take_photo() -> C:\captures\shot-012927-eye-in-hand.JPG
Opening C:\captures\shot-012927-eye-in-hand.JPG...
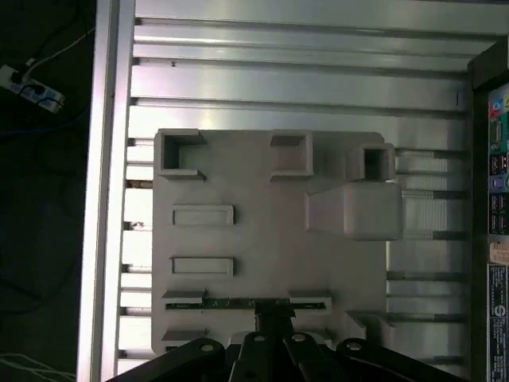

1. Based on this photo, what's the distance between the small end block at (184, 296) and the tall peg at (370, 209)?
about 18.2 centimeters
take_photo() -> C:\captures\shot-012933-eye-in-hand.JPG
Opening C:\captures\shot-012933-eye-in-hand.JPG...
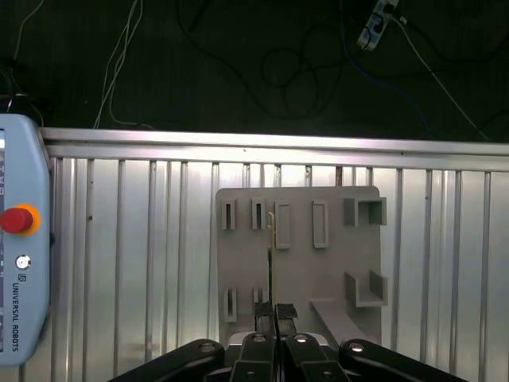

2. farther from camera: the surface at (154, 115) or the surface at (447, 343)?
the surface at (154, 115)
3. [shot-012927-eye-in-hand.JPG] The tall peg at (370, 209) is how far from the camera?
about 15.5 centimeters
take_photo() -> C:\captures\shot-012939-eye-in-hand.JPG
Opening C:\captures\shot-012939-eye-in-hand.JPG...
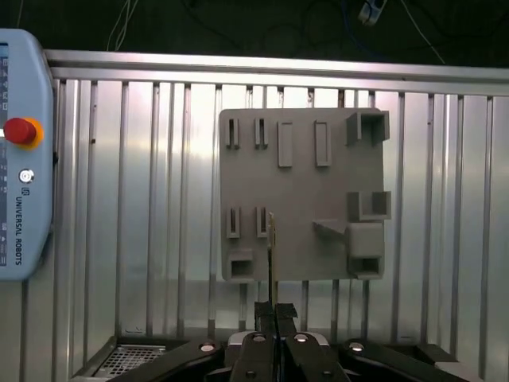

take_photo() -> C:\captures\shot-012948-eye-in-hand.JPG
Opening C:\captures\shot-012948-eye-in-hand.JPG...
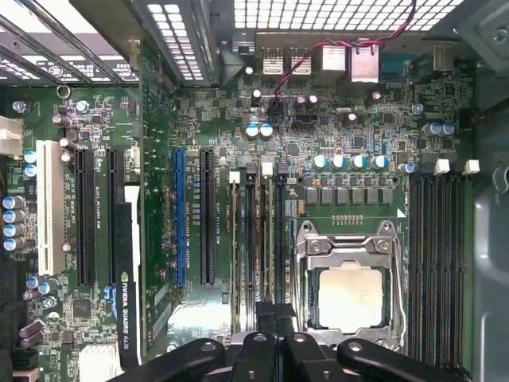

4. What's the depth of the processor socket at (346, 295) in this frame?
about 21.1 centimeters
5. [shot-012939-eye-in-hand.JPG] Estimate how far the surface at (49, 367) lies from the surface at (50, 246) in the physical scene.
about 15.2 centimeters
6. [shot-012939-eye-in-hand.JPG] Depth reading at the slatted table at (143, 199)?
about 40.2 centimeters
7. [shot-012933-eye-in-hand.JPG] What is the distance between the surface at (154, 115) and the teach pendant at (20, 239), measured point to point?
about 95.4 centimeters
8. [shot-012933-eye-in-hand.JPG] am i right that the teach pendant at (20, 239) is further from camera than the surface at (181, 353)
yep
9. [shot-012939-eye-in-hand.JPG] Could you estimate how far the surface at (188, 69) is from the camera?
about 40.8 centimeters
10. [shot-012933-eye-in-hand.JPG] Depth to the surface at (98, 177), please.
about 40.0 centimeters
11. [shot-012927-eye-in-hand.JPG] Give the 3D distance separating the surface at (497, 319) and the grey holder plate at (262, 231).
about 22.8 centimeters
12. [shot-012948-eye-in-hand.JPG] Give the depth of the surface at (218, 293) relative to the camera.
about 21.6 centimeters
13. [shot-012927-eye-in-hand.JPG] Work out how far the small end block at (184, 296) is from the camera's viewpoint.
about 27.0 centimeters
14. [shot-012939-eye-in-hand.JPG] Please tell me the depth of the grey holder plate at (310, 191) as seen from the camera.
about 39.8 centimeters
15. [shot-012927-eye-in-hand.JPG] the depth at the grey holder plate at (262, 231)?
about 29.1 centimeters
